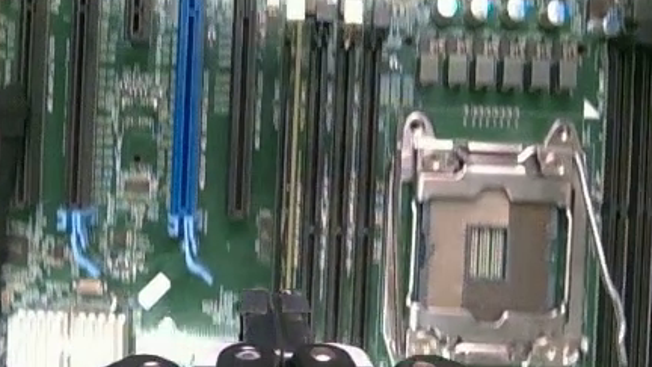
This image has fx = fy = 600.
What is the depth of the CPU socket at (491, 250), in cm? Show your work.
Real span ≈ 8.5 cm
Edges: (490, 366), (493, 144)
Span in pixels = √((493 − 490)² + (366 − 144)²) = 222 px
Distance = focal length × real span / span in pixels = 600 × 8.5 / 222 = 23.0 cm
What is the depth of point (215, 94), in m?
0.231
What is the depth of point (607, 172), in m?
0.227
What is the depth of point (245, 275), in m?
0.231
